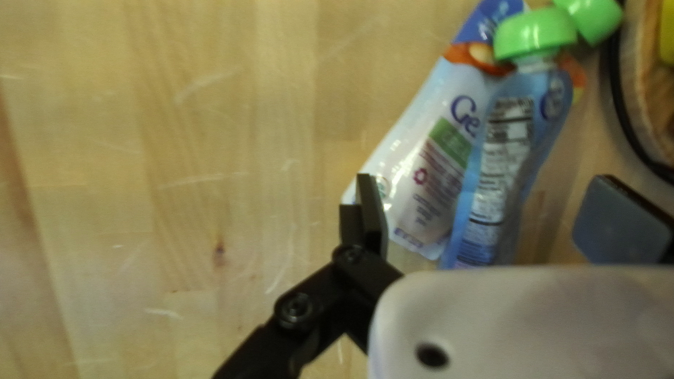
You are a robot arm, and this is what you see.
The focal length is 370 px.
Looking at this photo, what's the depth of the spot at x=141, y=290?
Approximately 20.9 cm
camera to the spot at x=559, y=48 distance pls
Approximately 15.9 cm
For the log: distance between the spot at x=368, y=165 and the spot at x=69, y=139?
Approximately 14.5 cm
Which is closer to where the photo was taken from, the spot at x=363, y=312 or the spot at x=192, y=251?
The spot at x=363, y=312
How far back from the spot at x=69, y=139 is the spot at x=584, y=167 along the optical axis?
Approximately 4.5 cm
